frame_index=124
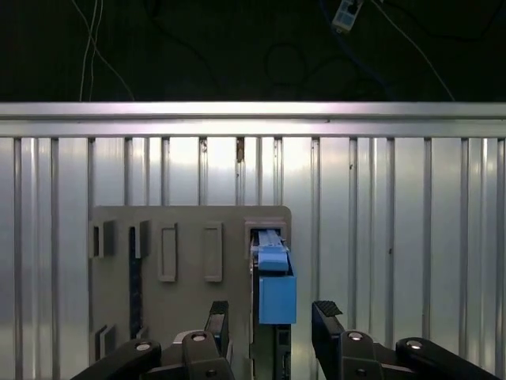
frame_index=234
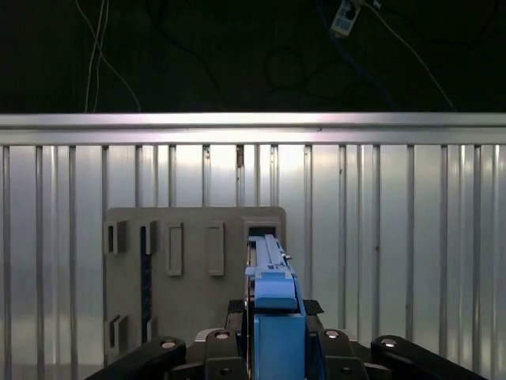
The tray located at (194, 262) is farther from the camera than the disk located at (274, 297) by 23.4 cm.
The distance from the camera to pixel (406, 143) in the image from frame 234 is 36.6 cm.
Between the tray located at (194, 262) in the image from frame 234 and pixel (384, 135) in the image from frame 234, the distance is 26.6 cm.
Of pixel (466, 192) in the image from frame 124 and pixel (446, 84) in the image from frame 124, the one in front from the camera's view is pixel (466, 192) in the image from frame 124.
